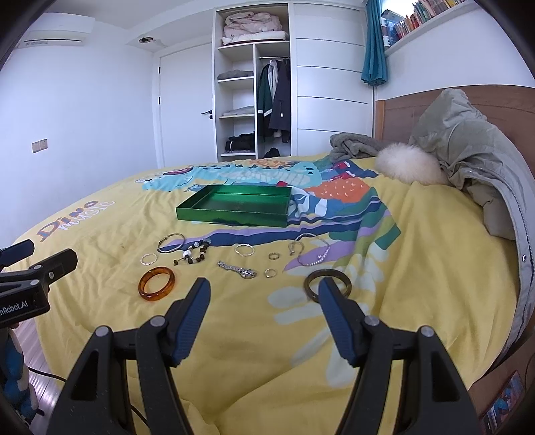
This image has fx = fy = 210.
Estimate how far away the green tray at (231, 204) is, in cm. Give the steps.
Actual span ~ 31.2 cm
Edges: (183, 201), (287, 207)
Apparent span = sqrt((287 - 183)**2 + (207 - 201)**2) = 104 px
Distance = focal length * actual span / apparent span = 210 * 31.2 / 104 = 63.0 cm
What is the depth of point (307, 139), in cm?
165.5
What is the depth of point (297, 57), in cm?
131.8
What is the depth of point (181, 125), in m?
2.28
